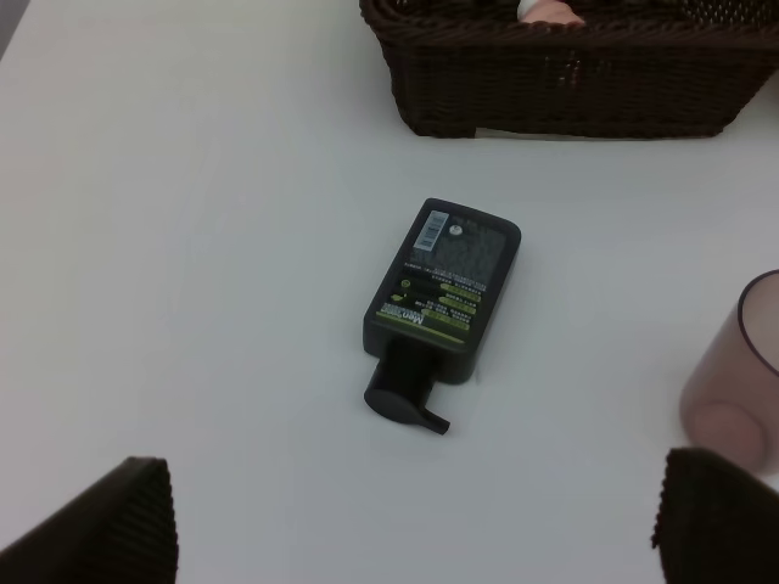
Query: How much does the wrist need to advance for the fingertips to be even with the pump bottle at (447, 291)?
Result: 27.5 cm.
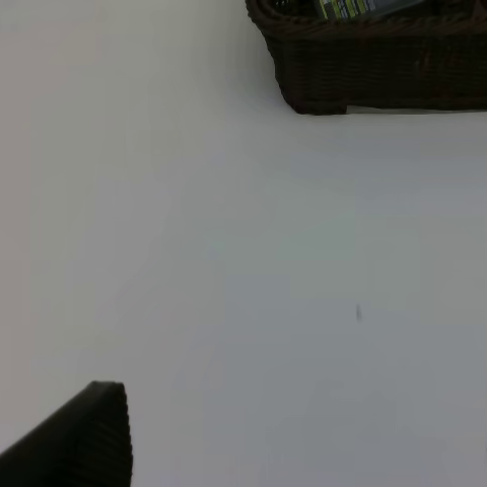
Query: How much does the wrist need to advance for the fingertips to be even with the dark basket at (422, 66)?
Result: 40.2 cm.
